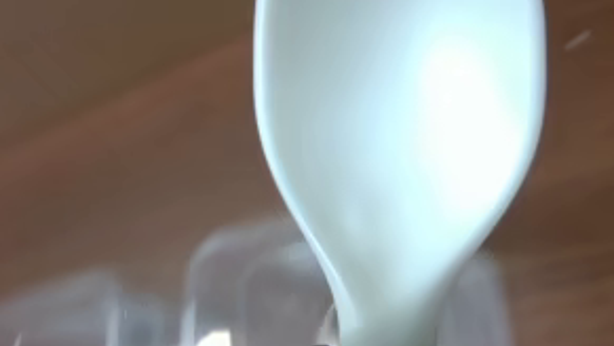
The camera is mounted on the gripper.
Q1. How much is the distance from the spot at (117, 9) to the spot at (522, 323)? Give it in cm.
A1. about 32.6 centimetres

Q2. Can you tell if the spot at (522, 323) is more than 20 centimetres away from the camera?
A2. yep

Q3. How far is the spot at (171, 260) located from the spot at (55, 24)? Give it in cm.
A3. about 17.8 centimetres

Q4. Is the spot at (117, 9) at less than 30 centimetres from the camera?
A4. nope

Q5. Which is more close to camera, the spot at (55, 24) or the spot at (612, 131)?
A5. the spot at (612, 131)

